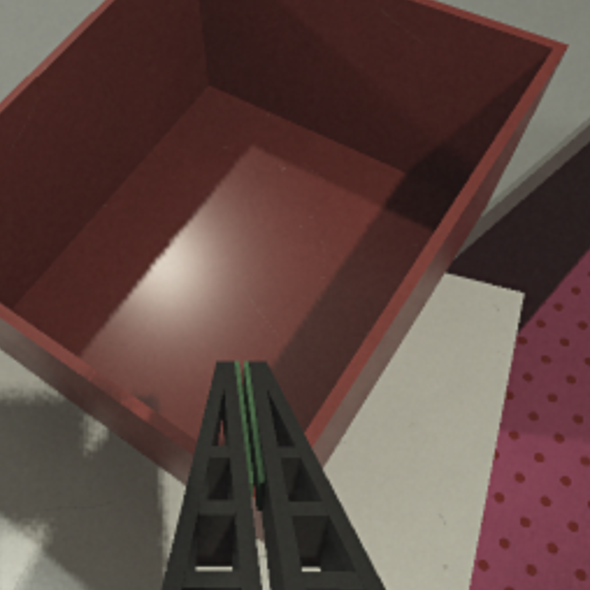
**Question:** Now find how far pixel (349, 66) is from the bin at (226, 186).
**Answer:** Somewhere around 70mm.

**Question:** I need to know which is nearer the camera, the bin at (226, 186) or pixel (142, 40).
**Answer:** Pixel (142, 40), I think.

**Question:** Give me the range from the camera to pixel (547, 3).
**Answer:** The depth is 336mm.

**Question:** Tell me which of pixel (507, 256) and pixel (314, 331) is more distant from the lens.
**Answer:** Pixel (507, 256) is further away.

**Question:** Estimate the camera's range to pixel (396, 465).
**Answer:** Depth: 232mm.

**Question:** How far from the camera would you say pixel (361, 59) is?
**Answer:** Roughly 246mm.

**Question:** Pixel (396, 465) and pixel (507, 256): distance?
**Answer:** roughly 564mm

